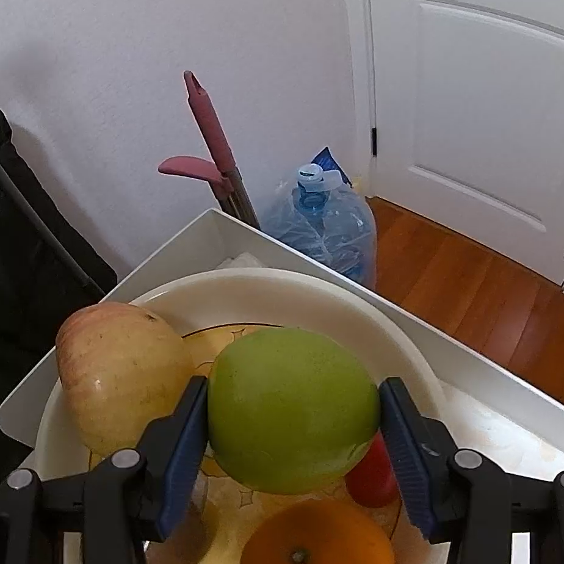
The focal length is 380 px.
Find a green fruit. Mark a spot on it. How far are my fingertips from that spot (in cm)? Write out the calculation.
Where the fingertips would meet: pixel (295, 393), depth ~ 12.9 cm
Green fruit: pixel (292, 409), depth ~ 9.1 cm
Forward = object depth - fingertip depth = 9.1 - 12.9 = -3.8 cm
Right of the fingertips ~ -0.1 cm
Down from the fingertips ~ -0.7 cm
Straight-line distance = sqrt(forward**2 + right**2 + down**2) = sqrt((-3.8)**2 + (-0.1)**2 + (-0.7)**2) = 3.9 cm
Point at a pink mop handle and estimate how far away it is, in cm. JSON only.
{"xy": [210, 138], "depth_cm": 33.1}
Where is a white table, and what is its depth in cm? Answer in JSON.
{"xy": [505, 376], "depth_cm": 13.5}
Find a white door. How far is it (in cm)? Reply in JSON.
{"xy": [505, 58], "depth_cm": 65.4}
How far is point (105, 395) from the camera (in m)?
0.117
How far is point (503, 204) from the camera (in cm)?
97.1
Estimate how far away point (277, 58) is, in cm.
74.0
